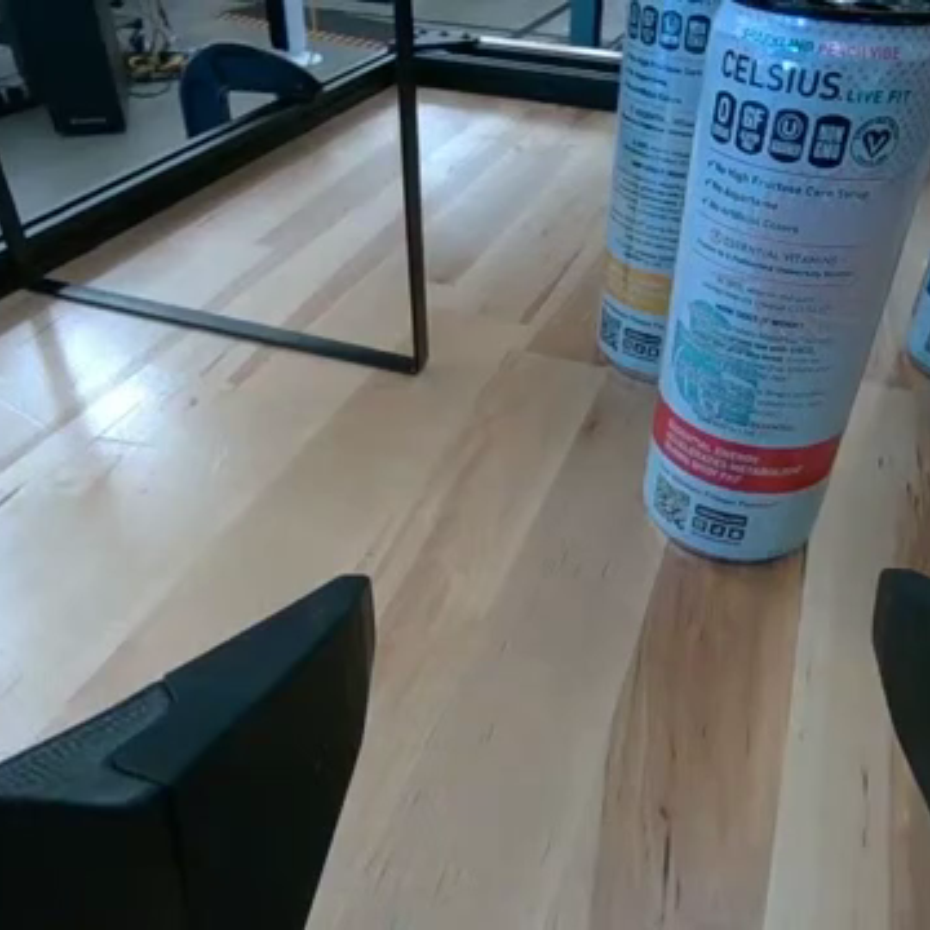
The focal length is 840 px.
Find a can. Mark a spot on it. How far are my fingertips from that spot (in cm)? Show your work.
Where the fingertips would meet: at (624, 618), depth ≈ 11.0 cm
Can: at (830, 68), depth ≈ 17.1 cm
Ahead = object depth - fingertip depth = 17.1 - 11.0 = 6.1 cm
Right of the fingertips ≈ 4.8 cm
Down from the fingertips ≈ -10.2 cm
Total distance = sqrt(ahead^2 + right^2 + down^2) = sqrt(6.1^2 + 4.8^2 + (-10.2)^2) = 12.8 cm
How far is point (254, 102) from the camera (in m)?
0.574
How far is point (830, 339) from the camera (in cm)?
21.3
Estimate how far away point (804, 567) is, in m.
0.266
